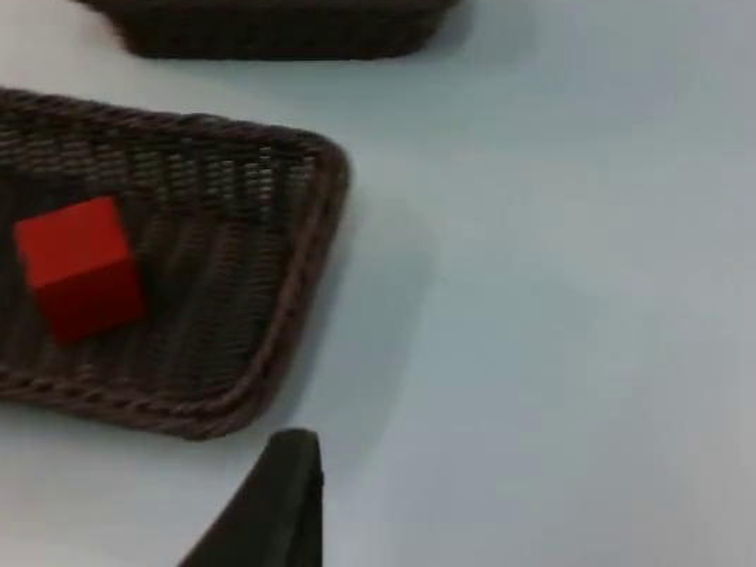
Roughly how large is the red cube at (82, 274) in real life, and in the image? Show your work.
Actual span ≈ 6.7 cm
Edge pixels: (59, 210), (102, 330)
Apparent span = sqrt((102 - 59)^2 + (330 - 210)^2) = 127 px
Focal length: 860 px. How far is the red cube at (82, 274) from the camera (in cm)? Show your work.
Depth = focal length * actual span / apparent span = 860 * 6.7 / 127 = 45.4 cm
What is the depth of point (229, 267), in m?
0.496
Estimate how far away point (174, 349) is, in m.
0.459
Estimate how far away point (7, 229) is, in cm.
52.2
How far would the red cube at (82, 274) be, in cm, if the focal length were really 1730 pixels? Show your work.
Depth = focal length * actual span / apparent span = 1730 * 6.7 / 127 = 91.3 cm
